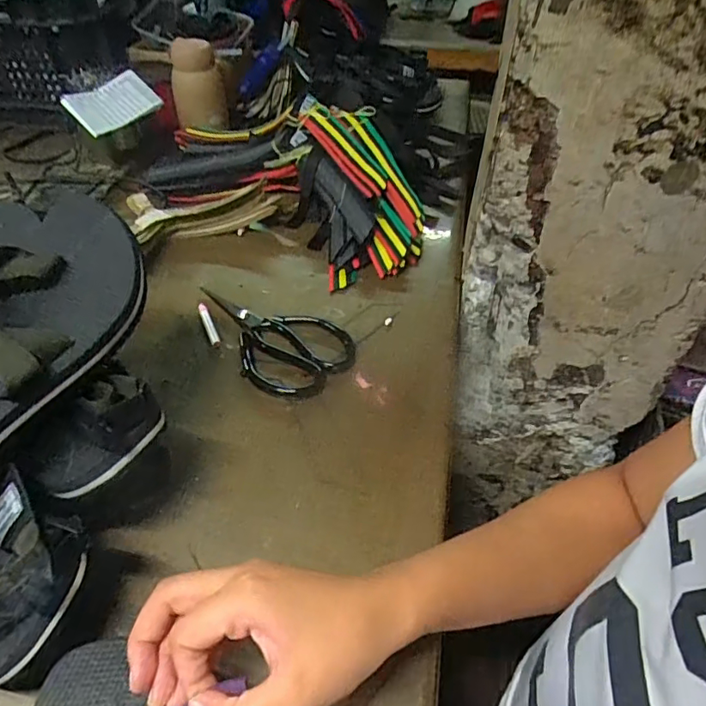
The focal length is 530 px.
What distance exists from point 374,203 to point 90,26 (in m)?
0.509

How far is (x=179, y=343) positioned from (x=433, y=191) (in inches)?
15.69

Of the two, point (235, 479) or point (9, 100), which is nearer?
point (235, 479)

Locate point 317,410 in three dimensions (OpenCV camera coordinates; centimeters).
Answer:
(-3.1, 4.9, 45.9)

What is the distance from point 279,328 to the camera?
0.522m

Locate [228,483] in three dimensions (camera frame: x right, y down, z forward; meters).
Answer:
(-0.095, 0.099, 0.404)

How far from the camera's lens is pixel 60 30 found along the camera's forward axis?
0.774 meters

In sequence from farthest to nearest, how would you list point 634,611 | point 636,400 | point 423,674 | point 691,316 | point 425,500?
point 636,400, point 691,316, point 425,500, point 423,674, point 634,611

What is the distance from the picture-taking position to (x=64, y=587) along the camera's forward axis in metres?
0.281

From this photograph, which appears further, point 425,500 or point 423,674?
point 425,500

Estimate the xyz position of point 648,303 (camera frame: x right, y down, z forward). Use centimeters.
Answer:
(25.5, -4.3, 45.9)

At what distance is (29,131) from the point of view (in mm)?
891

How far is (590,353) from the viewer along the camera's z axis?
507mm

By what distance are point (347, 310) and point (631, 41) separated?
1.043 feet

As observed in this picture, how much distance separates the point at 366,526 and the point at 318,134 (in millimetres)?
489

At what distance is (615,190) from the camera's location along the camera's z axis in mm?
398

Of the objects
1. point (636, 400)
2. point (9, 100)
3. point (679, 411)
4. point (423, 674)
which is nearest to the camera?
point (423, 674)

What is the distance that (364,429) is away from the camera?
1.469 feet

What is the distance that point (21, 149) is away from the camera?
0.908 metres

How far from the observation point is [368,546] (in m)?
0.375

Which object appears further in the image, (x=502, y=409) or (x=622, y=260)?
(x=502, y=409)

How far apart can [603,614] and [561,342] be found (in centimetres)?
30.1

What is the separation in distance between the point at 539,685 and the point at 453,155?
2.334 ft
